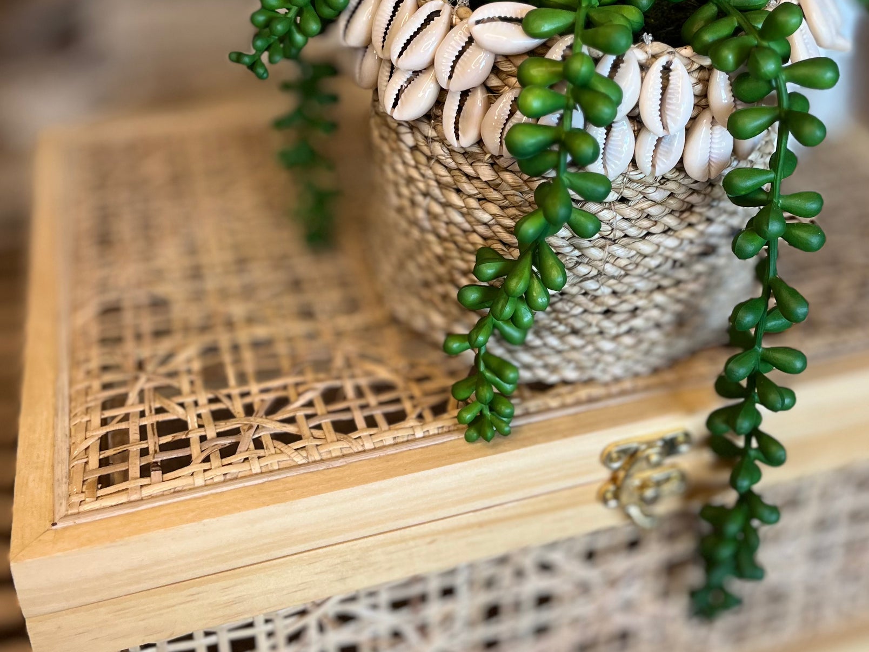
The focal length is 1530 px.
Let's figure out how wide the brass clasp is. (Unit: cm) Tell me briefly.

I'd say 2.5 centimeters.

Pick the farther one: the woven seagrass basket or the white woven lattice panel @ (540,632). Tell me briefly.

My answer is the white woven lattice panel.

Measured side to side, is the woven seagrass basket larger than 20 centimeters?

nope

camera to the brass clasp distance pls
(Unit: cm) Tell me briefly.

It's about 44.9 centimeters away.

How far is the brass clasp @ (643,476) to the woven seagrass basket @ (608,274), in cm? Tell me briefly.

Approximately 7.3 centimeters.

